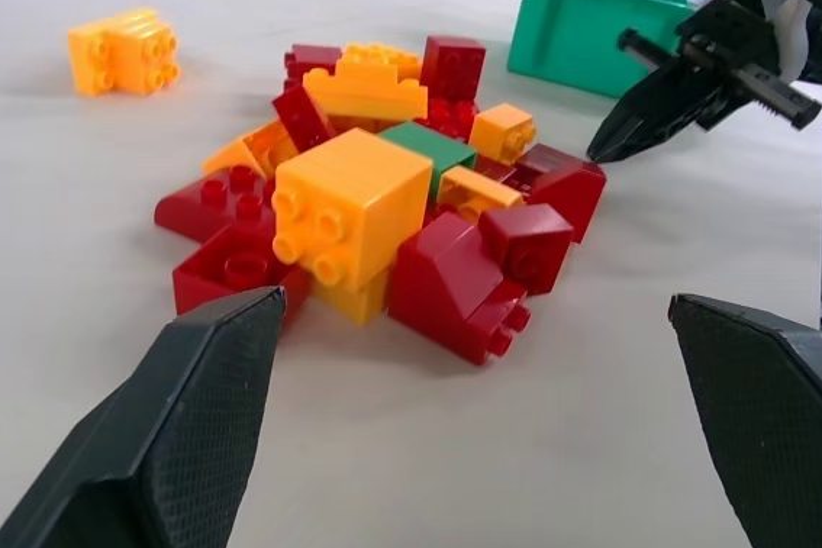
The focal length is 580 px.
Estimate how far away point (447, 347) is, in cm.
19.7
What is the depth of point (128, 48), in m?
0.293
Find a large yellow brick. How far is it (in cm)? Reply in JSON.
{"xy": [348, 209], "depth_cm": 16.4}
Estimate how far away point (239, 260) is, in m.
0.180
